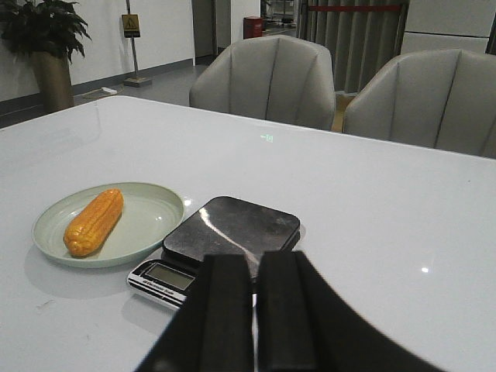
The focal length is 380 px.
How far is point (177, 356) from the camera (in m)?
0.070
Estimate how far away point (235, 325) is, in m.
0.080
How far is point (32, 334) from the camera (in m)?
0.385
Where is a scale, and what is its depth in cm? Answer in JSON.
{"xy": [229, 225], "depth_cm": 49.0}
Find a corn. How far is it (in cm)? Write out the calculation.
Pixel: (87, 232)
Endpoints: (83, 209), (108, 235)
Apparent size = √((108 - 83)² + (235 - 209)²) = 36 px
Physical size ≈ 4.8 cm
Distance from the camera = focal length × physical size / apparent size = 380 × 4.8 / 36 = 50.7 cm
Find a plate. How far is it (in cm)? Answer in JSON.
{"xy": [153, 208], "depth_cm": 57.9}
